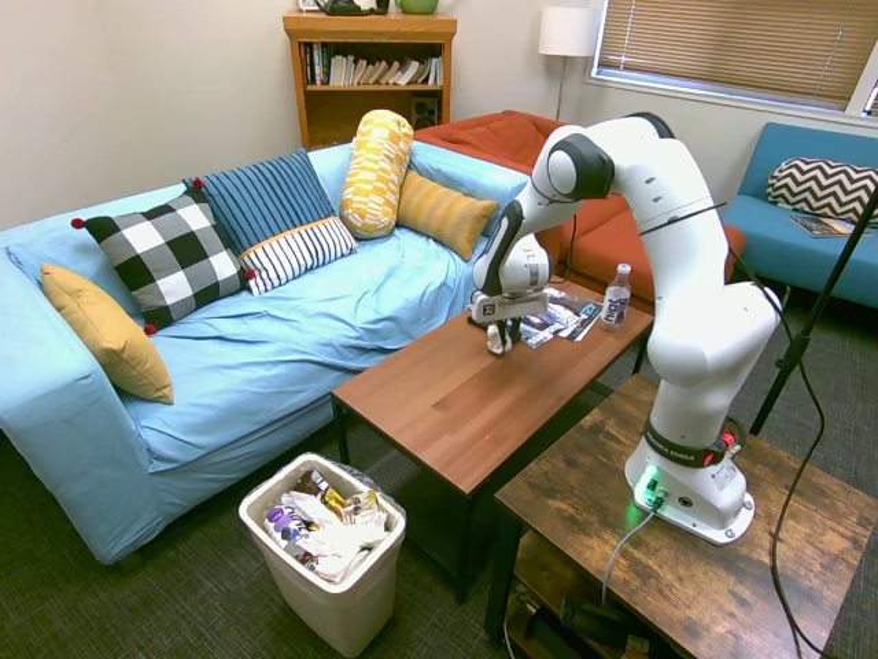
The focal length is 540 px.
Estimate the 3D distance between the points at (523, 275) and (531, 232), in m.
0.139
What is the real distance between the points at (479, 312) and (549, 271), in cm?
22.6
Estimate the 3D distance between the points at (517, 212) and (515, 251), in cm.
9.0
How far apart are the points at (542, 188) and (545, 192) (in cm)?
1.0
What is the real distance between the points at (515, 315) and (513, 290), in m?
0.199
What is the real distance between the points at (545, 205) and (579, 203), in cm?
6.3
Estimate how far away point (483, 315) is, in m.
1.369
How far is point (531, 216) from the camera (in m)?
1.047
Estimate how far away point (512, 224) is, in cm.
107.7
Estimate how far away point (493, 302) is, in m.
1.356
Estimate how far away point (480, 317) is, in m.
1.371
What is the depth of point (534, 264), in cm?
119.8
